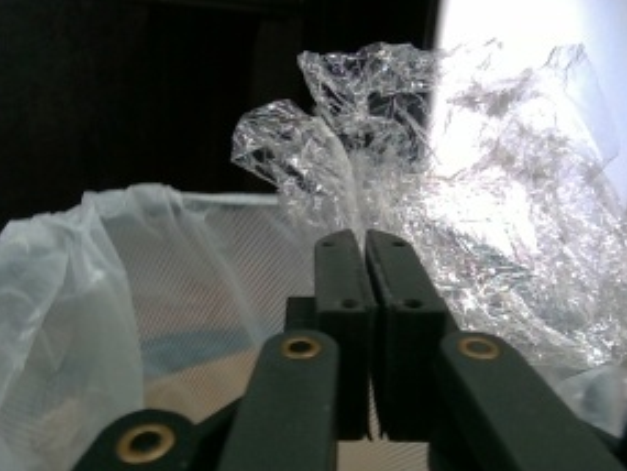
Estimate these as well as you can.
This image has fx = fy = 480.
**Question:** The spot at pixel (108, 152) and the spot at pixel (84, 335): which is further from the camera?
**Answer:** the spot at pixel (108, 152)

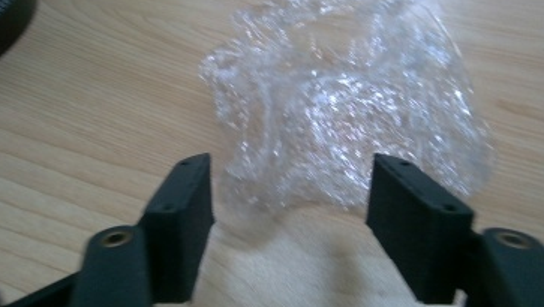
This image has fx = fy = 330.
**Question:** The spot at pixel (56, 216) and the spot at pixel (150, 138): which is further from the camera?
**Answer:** the spot at pixel (150, 138)

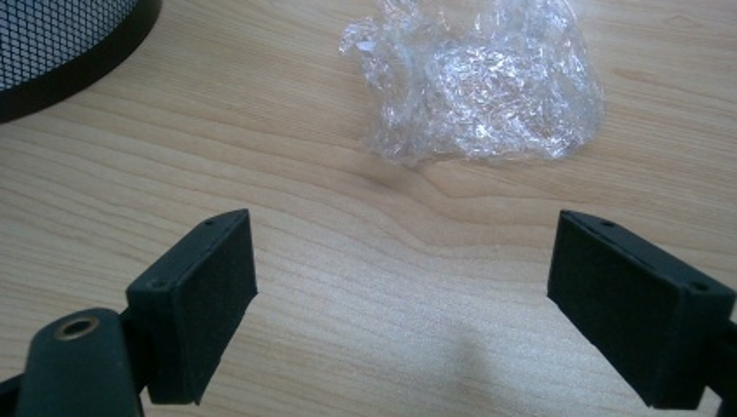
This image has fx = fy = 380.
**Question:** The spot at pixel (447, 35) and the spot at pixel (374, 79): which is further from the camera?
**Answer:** the spot at pixel (447, 35)

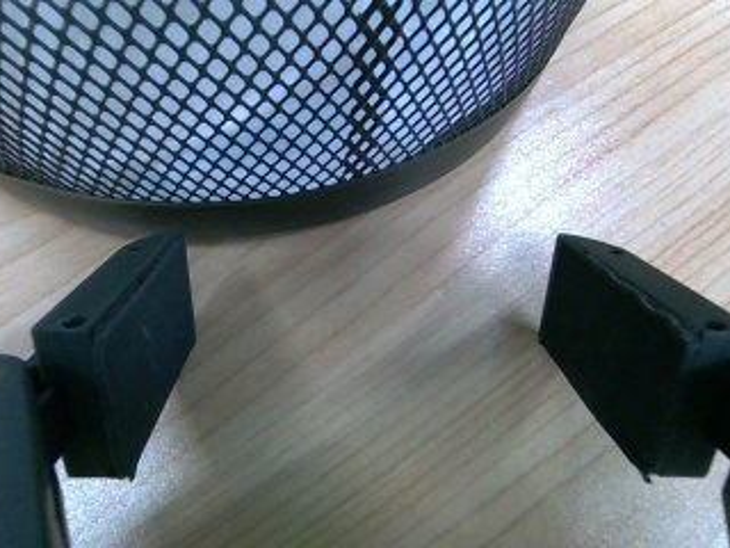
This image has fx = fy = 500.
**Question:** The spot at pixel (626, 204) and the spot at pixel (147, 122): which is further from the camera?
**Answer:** the spot at pixel (626, 204)

